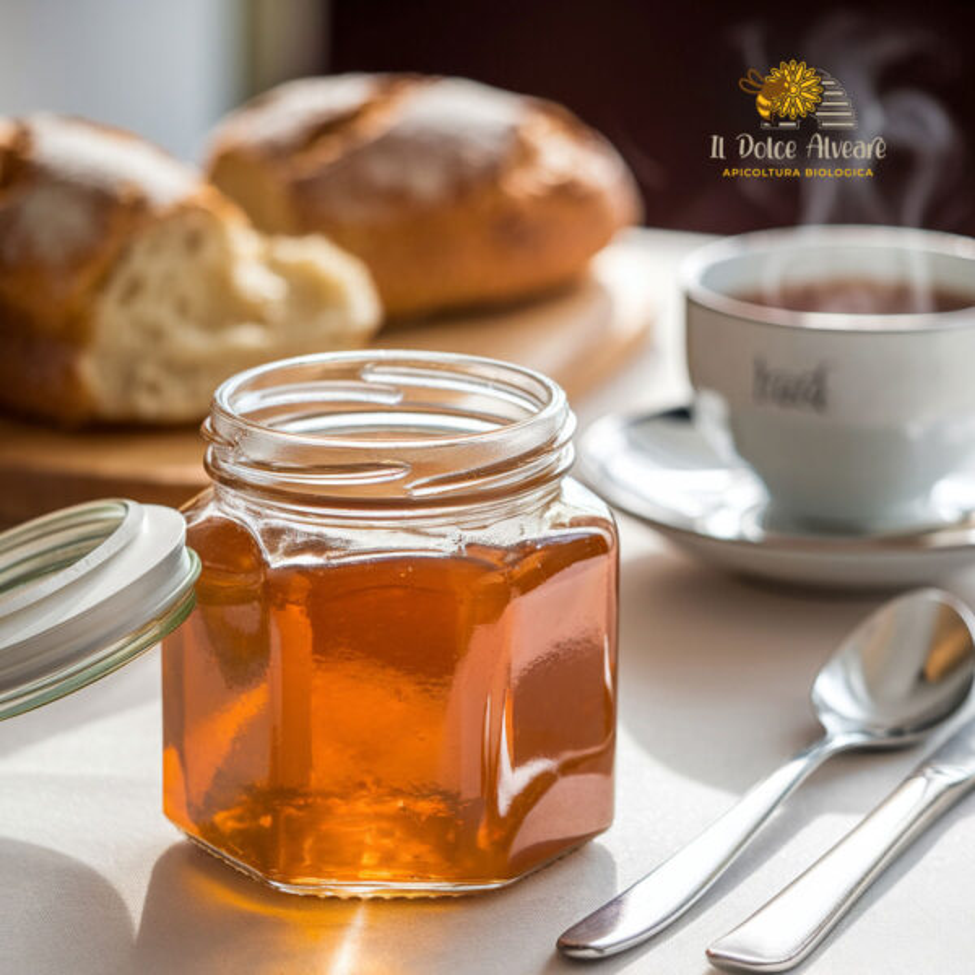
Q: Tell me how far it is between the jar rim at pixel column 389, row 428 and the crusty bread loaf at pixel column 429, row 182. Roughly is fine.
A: About 29 cm
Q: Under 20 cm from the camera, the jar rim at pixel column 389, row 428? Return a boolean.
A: False
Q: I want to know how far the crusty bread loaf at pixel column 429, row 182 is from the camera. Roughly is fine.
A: About 70 cm
